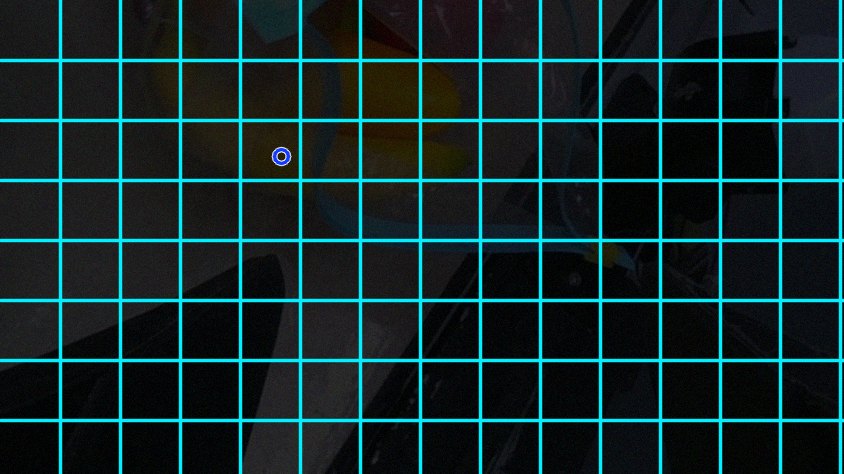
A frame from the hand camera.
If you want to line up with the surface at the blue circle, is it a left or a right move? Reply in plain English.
Going by the photo, left.
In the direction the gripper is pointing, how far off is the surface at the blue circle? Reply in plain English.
About 0.107 metres, forward only.
